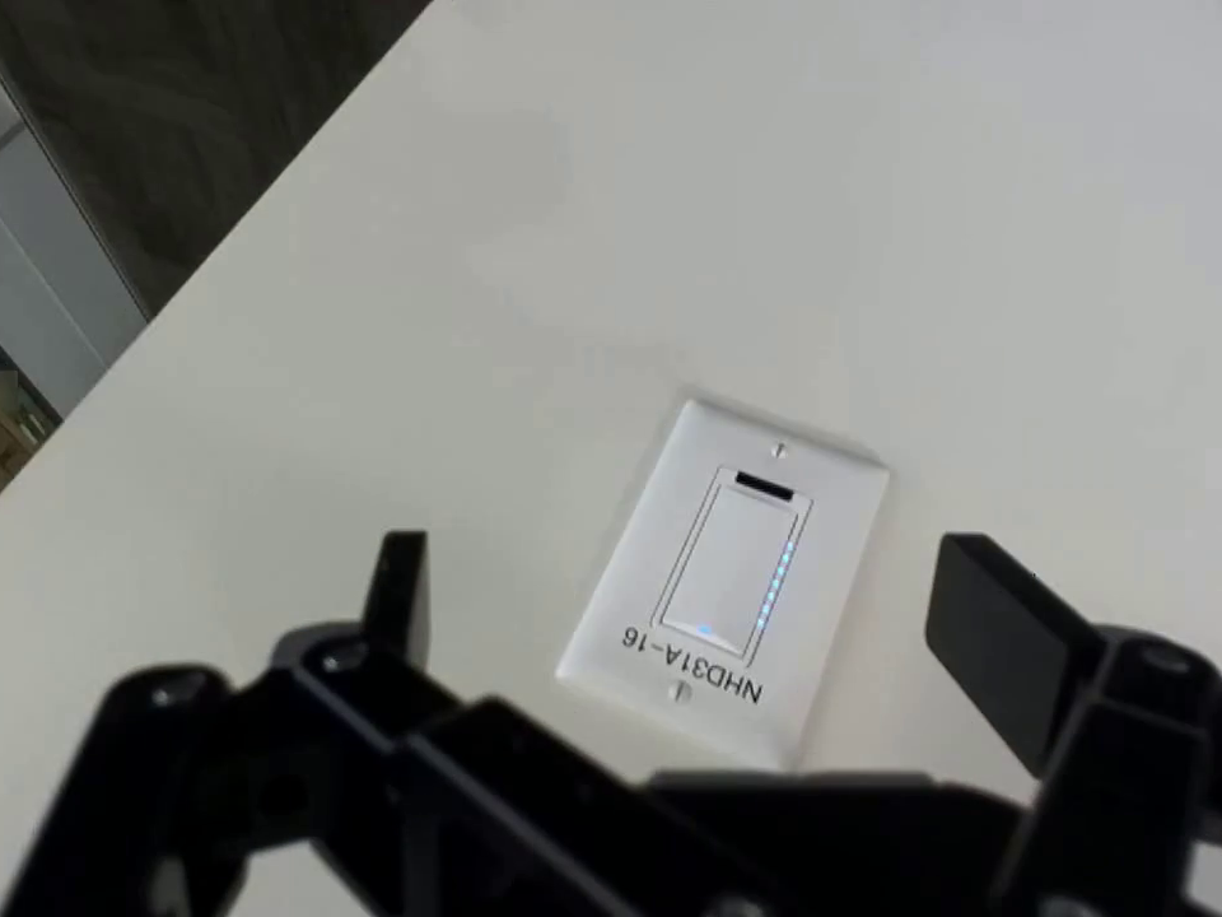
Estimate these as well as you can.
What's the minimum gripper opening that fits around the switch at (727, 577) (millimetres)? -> 34 mm.
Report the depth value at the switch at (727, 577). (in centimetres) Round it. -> 31 cm.
